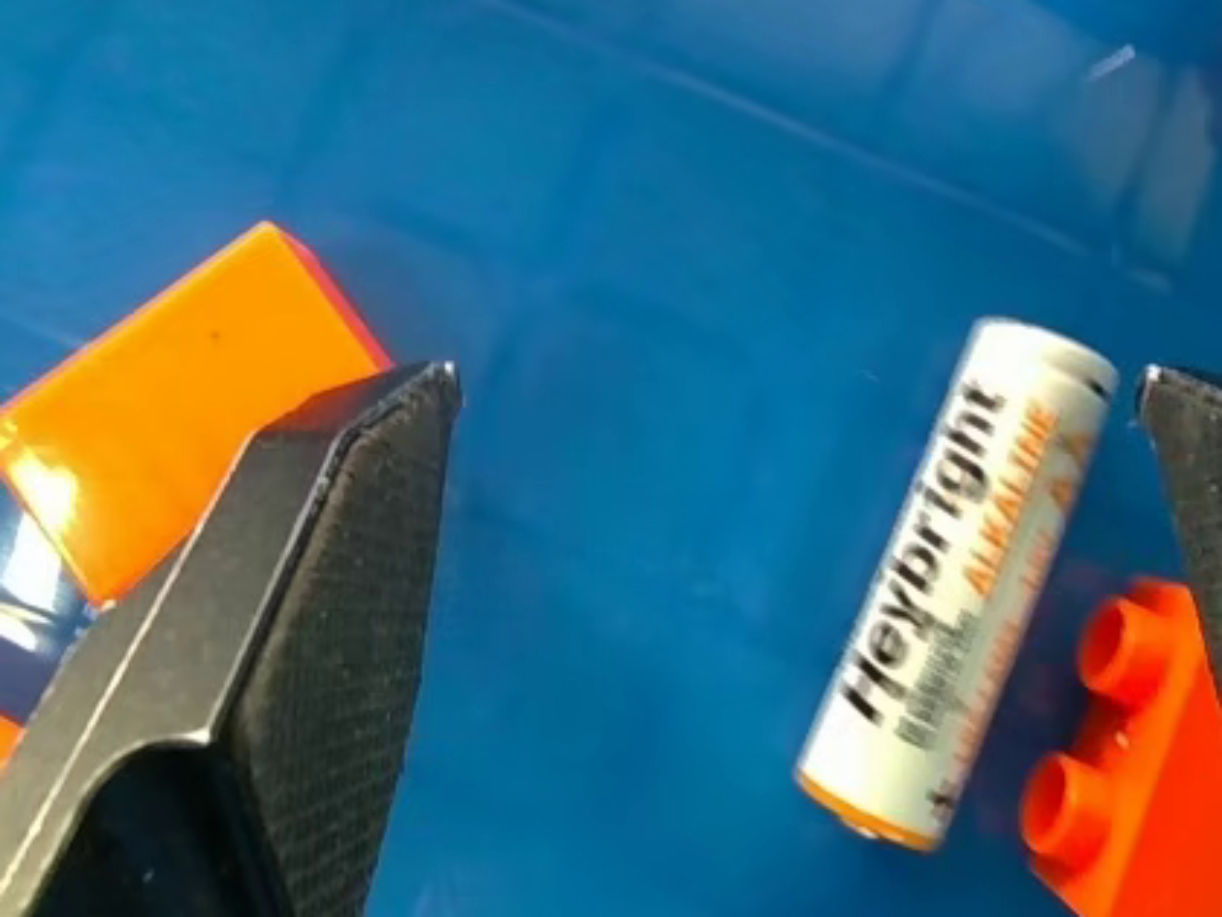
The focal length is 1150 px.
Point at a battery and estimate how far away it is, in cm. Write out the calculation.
Pixel: (958, 577)
Edges: (859, 830), (1053, 334)
Size in the image = √((1053 - 859)² + (830 - 334)²) = 533 px
Real size ≈ 5.5 cm
Depth = focal length · real size / size in the image = 1150 · 5.5 / 533 = 11.9 cm
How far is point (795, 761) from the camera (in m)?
0.120
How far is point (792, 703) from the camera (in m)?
0.121
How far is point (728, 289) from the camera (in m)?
0.127
